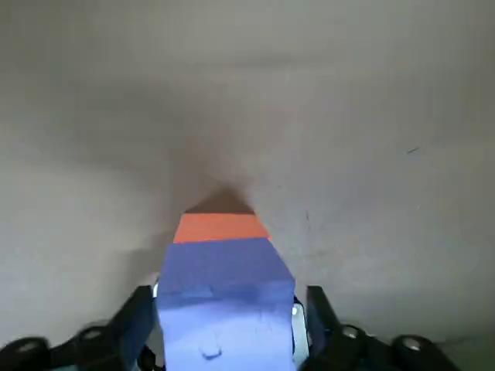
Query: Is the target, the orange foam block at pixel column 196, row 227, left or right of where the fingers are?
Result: Left.
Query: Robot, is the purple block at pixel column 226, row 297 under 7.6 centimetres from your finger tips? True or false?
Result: True.
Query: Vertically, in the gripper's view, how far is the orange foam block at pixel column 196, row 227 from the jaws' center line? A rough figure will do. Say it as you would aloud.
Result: Two centimetres up.
